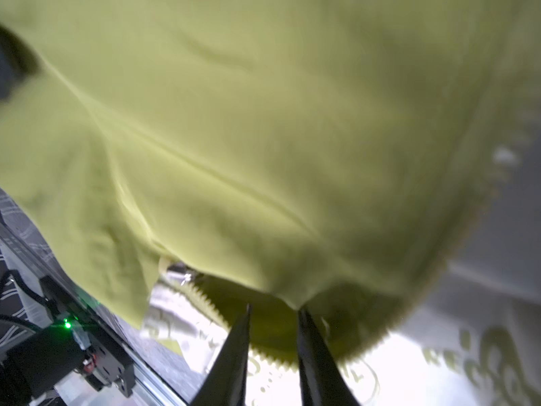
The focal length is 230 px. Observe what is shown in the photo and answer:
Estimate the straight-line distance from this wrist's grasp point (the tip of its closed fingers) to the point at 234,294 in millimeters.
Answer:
27

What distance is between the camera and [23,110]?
0.140m

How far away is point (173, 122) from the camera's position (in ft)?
0.286

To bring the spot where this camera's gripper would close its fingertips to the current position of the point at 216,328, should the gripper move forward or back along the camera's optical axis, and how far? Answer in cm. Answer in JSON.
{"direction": "forward", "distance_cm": 1.9}

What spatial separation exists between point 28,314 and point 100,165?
2.034 ft

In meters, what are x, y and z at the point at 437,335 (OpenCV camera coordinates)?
(0.063, 0.047, 0.086)

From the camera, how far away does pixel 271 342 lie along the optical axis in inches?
4.07

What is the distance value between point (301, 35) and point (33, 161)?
7.25 inches

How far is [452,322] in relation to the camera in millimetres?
82

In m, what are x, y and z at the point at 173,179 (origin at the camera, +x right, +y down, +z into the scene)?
(-0.044, -0.010, 0.104)

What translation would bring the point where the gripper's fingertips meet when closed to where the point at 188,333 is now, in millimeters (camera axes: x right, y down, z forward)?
(-44, 17, 28)

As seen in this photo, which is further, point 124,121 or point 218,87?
point 124,121

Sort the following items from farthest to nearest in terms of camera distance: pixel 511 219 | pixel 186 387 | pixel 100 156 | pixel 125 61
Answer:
pixel 186 387
pixel 100 156
pixel 125 61
pixel 511 219

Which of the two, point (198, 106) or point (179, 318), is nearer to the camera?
point (198, 106)

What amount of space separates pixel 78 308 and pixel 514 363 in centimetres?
41.0

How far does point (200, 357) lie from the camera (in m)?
0.133

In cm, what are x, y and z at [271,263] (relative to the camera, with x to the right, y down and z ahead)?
(0.0, 2.5, 10.0)

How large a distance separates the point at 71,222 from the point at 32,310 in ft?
1.679

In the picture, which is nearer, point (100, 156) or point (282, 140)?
point (282, 140)

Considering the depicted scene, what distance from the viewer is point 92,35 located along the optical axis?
0.291 feet

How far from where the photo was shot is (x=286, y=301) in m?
0.102

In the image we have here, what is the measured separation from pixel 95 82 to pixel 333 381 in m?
0.136

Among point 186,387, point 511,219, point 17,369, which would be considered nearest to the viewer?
point 511,219

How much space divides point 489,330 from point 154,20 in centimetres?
14.7

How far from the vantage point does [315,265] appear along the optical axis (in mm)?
93

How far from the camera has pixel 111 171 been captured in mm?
121

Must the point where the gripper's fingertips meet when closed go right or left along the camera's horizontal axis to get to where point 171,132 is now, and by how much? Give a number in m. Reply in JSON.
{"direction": "left", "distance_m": 0.039}
